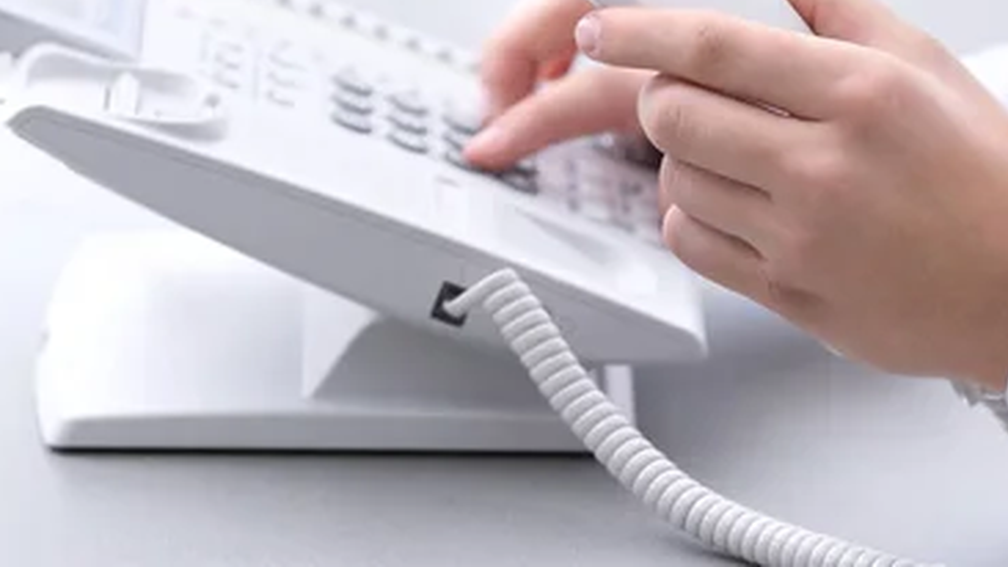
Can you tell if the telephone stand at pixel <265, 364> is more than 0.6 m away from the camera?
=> yep
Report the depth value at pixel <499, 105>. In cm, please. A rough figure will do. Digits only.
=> 103
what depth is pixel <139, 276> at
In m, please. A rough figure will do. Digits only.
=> 1.01
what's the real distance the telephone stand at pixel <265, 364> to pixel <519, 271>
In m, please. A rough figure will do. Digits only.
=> 0.07
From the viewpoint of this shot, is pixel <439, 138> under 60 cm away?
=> nope
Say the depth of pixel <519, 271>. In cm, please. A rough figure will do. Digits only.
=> 93
